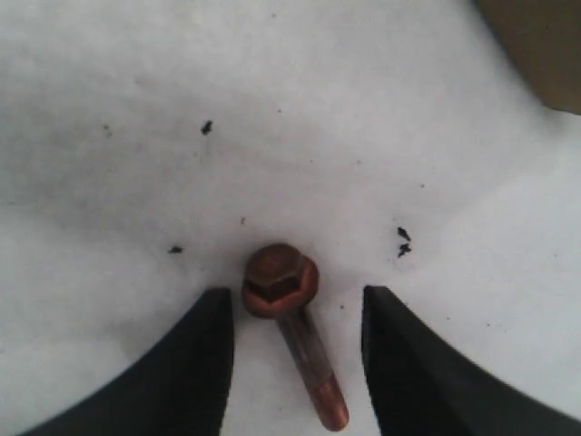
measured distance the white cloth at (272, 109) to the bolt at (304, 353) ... 72 millimetres
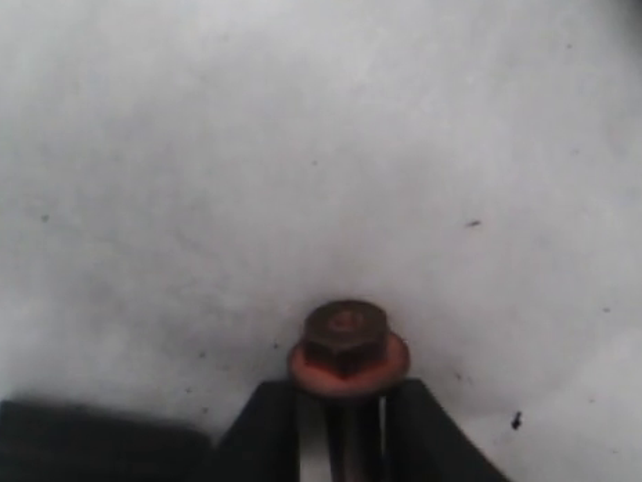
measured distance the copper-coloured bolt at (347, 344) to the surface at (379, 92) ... 41 millimetres
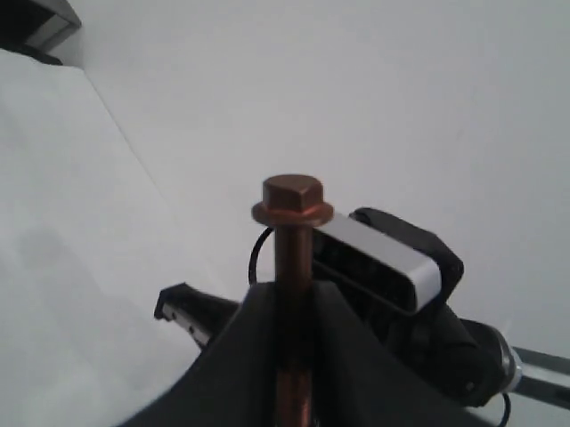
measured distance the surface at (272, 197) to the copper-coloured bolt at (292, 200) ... 5 millimetres
